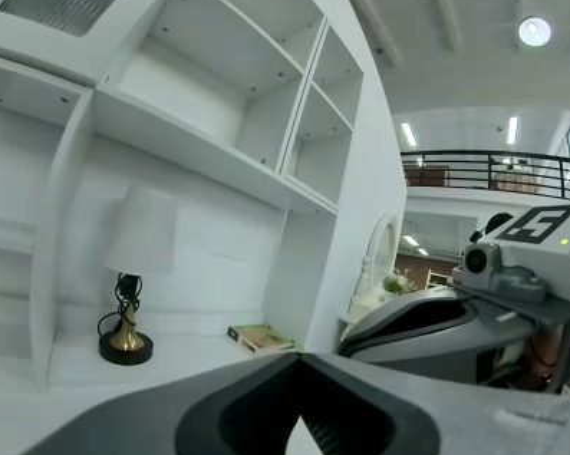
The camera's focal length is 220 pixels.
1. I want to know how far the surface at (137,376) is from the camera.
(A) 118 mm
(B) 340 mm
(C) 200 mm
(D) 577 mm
B
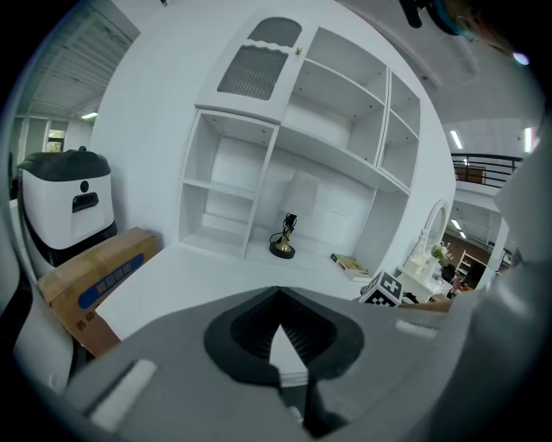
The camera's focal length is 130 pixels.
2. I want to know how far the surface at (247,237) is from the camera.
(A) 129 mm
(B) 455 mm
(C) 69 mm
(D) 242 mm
B
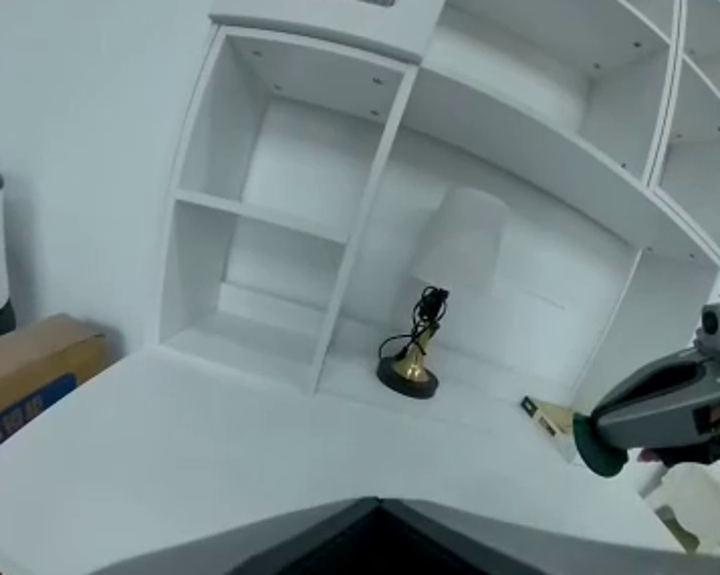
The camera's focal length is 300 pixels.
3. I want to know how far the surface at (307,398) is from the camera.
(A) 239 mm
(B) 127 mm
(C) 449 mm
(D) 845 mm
C
